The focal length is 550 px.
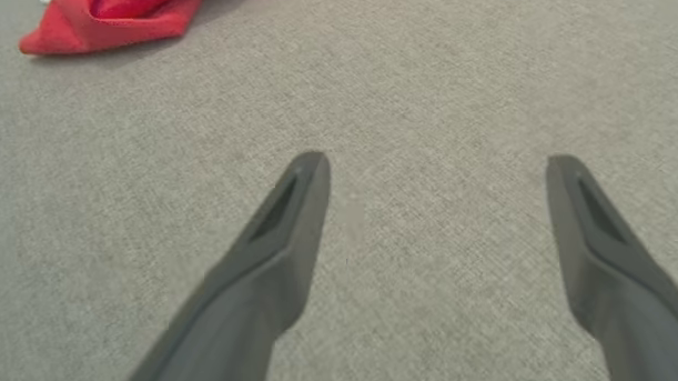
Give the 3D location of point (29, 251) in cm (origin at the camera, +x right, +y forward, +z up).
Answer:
(-12.4, 24.4, -2.4)

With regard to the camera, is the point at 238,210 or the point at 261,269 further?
the point at 238,210

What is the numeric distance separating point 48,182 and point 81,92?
0.213 feet

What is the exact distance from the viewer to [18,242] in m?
0.25

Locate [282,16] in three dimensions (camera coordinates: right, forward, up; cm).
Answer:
(-3.4, 33.5, 10.7)

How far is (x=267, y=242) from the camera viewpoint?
0.09 m

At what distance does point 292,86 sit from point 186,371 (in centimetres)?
22.1

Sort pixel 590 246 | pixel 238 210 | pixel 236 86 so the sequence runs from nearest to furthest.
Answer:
pixel 590 246 → pixel 238 210 → pixel 236 86

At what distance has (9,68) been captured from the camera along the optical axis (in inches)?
13.63

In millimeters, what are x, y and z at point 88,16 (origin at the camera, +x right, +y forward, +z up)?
(-133, 302, 93)

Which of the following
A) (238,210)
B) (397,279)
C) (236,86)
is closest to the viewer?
(397,279)

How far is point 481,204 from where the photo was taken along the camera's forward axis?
20.7 cm

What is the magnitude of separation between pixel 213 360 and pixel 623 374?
53mm

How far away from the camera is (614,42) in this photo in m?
0.28

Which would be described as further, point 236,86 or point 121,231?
point 236,86

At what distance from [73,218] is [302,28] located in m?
0.15

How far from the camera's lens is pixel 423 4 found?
324mm

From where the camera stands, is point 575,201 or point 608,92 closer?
point 575,201

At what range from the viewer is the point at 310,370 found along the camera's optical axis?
0.18 meters

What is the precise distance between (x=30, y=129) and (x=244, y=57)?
113 mm

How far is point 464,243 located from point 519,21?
0.545 ft

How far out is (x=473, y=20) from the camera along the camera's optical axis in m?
0.31

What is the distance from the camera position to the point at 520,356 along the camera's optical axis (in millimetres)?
166
